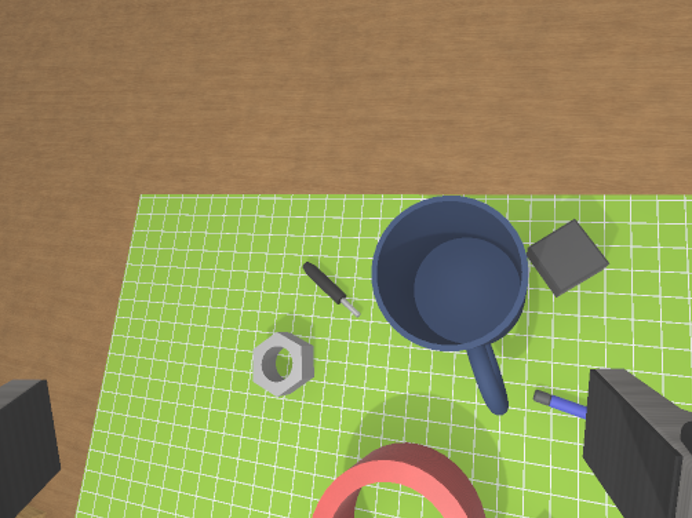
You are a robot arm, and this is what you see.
<question>After going 300 mm forward, am I still short of point [467, 507]? Return a boolean.</question>
<answer>false</answer>
<question>I need the distance between the fingertips and the cube @ [565, 258].</question>
<answer>219 mm</answer>
<question>Looking at this frame, should the TCP go left to align with the mug @ [454, 283]? Return a boolean.</question>
<answer>false</answer>
